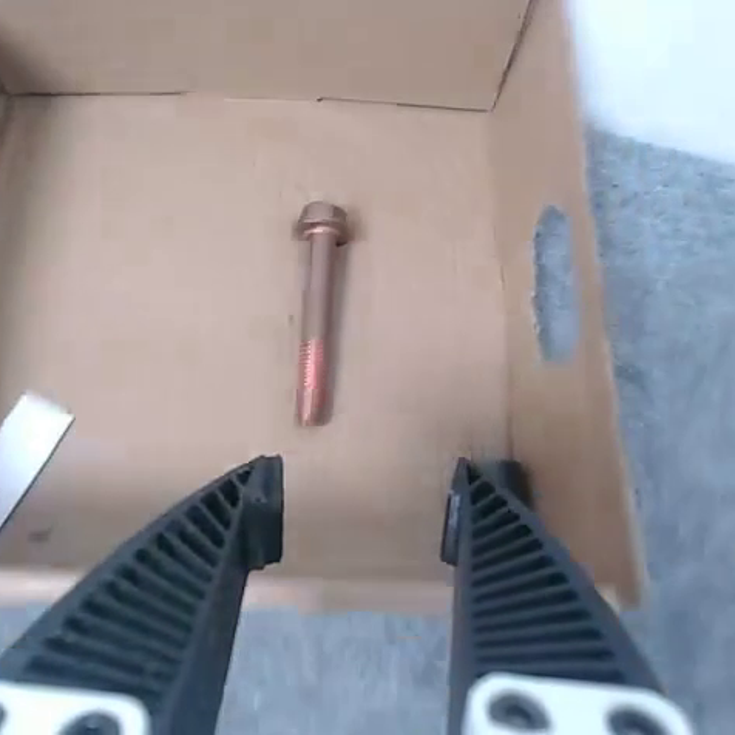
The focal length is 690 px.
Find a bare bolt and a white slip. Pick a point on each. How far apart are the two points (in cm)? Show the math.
Bare bolt: pixel (318, 312), depth ~ 21.9 cm
White slip: pixel (3, 474), depth ~ 21.0 cm
Gap in the image plane ~ 10.6 cm
Depth gap = 21.9 - 21.0 = 0.9 cm
Total distance = sqrt(gap in the image plane**2 + depth gap**2) = sqrt(10.6**2 + 0.9**2) = 10.6 cm
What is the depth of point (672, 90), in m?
0.26
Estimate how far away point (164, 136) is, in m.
0.25
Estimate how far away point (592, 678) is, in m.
0.08
